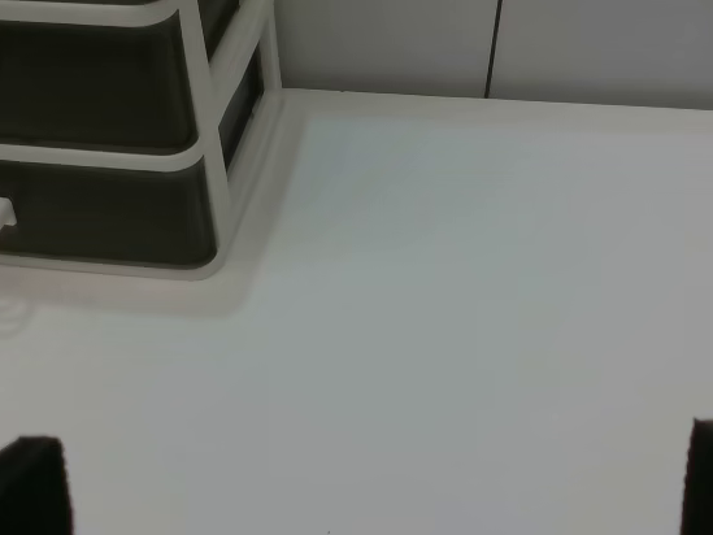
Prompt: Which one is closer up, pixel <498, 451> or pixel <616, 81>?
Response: Pixel <498, 451>, I think.

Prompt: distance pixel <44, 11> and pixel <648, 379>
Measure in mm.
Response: Around 375 mm, point to point.

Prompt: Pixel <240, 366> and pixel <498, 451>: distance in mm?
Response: My estimate is 152 mm.

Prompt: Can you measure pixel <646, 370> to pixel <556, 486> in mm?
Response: Looks like 99 mm.

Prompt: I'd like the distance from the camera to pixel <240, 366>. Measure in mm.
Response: About 458 mm.

